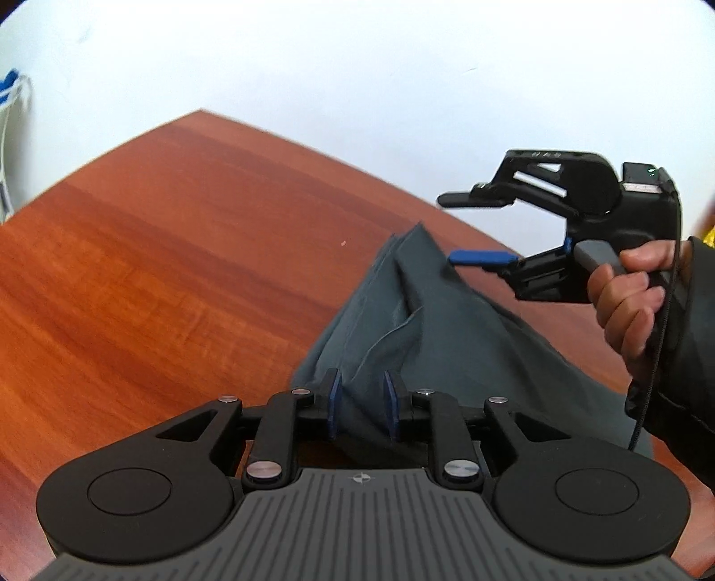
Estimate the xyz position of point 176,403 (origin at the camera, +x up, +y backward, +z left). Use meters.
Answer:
(-0.067, -0.180, 0.119)

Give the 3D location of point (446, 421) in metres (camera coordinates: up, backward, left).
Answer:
(-0.034, -0.084, -0.022)

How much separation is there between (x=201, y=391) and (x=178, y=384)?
0.02 metres

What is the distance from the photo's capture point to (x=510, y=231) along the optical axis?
59.8 centimetres

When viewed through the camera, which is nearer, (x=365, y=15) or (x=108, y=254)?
(x=108, y=254)

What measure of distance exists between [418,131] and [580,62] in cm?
34.7

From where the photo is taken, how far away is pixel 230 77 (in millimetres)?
497

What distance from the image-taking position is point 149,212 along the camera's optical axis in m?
0.28

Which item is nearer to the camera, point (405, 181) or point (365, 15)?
point (365, 15)

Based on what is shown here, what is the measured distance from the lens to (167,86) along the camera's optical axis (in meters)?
0.50

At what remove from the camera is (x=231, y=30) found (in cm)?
43.6

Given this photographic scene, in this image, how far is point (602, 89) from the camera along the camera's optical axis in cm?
40.2

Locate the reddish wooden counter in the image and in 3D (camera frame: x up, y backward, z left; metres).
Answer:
(157, 268), at (0.024, -0.239, 0.174)

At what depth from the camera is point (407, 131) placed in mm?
540

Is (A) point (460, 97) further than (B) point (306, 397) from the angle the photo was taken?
Yes

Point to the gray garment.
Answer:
[429,331]

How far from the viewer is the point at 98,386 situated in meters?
0.16

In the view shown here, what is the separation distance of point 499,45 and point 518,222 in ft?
1.11

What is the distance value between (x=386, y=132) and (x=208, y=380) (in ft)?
1.69
